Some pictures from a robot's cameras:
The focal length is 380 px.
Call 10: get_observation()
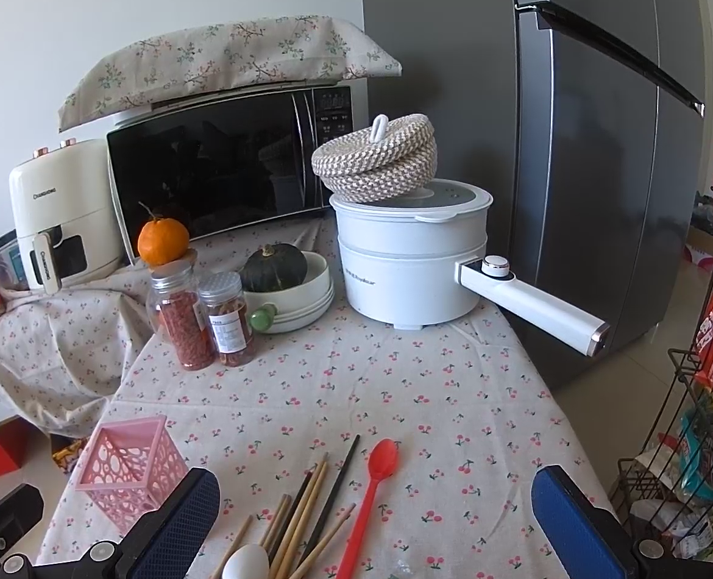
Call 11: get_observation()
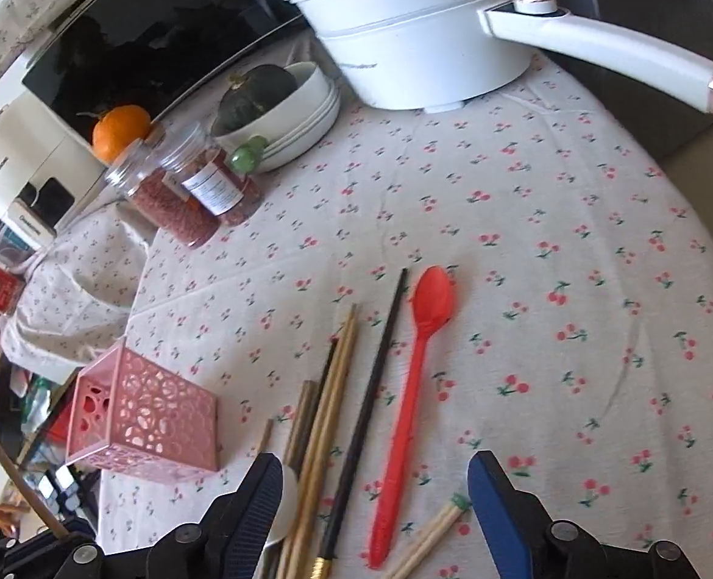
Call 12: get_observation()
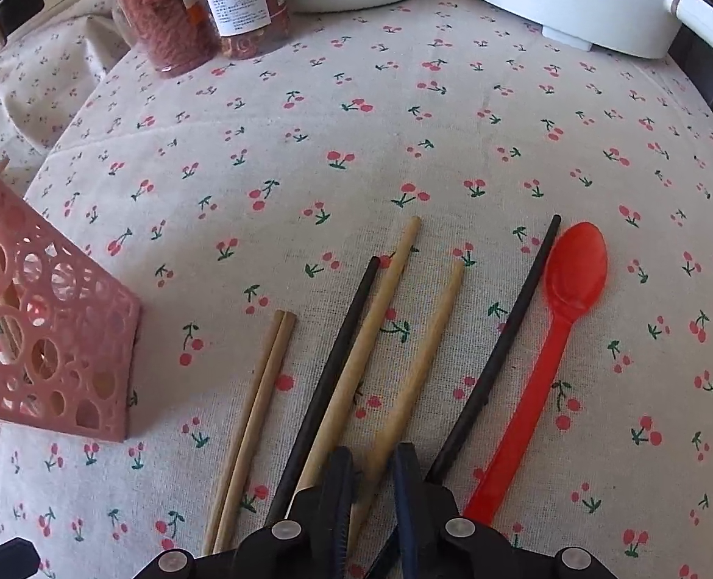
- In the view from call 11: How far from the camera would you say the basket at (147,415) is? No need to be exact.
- About 211 mm.
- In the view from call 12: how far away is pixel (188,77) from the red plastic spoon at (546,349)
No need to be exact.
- About 299 mm.
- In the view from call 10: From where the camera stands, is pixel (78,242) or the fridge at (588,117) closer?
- The fridge at (588,117).
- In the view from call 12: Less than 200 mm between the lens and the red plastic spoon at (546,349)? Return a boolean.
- True
